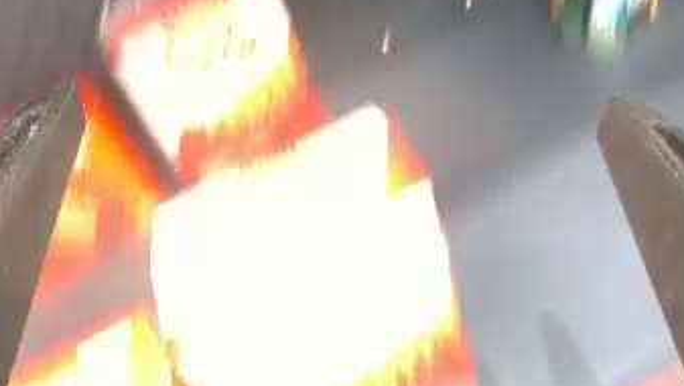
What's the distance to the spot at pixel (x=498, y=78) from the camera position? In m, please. Looks like 0.458 m.
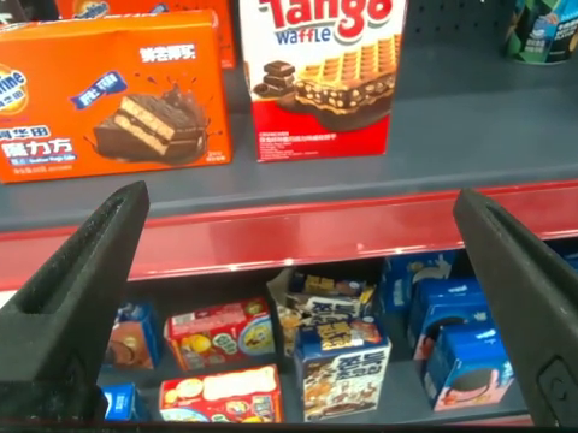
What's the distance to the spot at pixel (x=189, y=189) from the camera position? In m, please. Looks like 0.275 m.
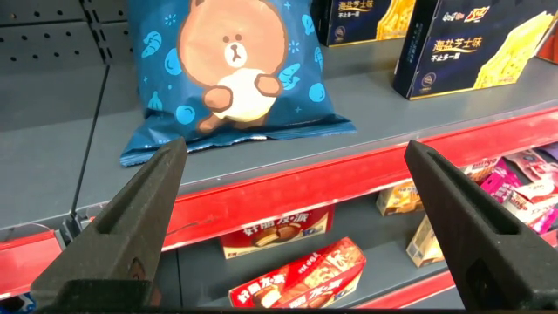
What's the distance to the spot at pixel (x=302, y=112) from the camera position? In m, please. Looks like 0.267 m.
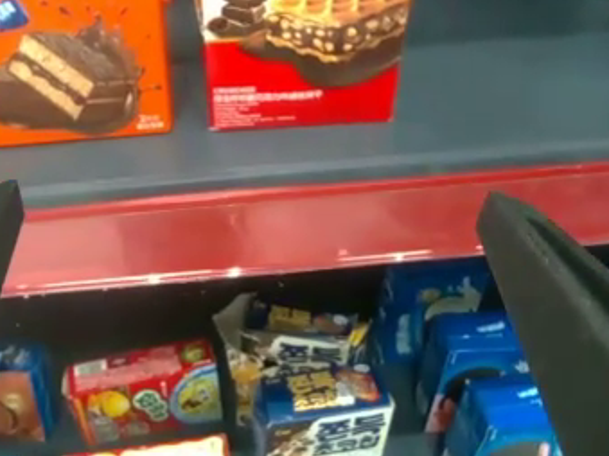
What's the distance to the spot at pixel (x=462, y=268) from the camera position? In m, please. Looks like 0.666 m.
